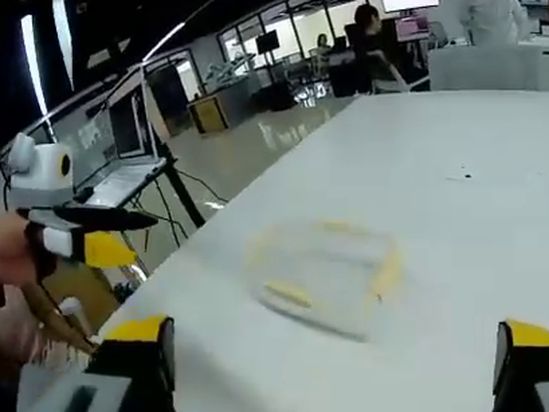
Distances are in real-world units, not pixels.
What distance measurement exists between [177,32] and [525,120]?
678.8 cm

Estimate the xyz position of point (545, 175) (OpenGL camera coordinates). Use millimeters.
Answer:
(462, 46, -318)

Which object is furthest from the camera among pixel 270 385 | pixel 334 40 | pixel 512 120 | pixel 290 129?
pixel 334 40

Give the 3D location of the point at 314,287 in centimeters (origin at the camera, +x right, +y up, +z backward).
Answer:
(5.1, -11.0, -36.4)

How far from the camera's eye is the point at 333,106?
3969 millimetres

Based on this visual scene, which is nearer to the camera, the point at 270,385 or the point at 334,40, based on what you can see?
the point at 270,385

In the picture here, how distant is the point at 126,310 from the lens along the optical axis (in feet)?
1.553

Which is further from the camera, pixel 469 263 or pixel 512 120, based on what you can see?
pixel 512 120

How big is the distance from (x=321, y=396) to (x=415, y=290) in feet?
0.538

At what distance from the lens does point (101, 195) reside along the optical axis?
26.97 inches

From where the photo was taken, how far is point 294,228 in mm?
492

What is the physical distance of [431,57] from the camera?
2.708 ft

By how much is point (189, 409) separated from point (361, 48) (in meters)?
2.123

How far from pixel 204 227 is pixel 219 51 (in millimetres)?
6464

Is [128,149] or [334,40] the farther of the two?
[334,40]

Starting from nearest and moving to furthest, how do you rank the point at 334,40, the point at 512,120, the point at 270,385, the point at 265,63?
the point at 270,385 → the point at 512,120 → the point at 334,40 → the point at 265,63

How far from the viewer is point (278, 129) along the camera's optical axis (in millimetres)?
3878

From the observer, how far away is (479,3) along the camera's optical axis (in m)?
1.236

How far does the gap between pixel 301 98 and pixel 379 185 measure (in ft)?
16.011

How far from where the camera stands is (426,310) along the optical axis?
0.870 ft

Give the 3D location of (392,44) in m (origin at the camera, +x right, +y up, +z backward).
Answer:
(0.790, 1.144, -1.630)

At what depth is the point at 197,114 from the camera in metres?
5.235

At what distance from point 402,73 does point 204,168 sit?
8.783ft
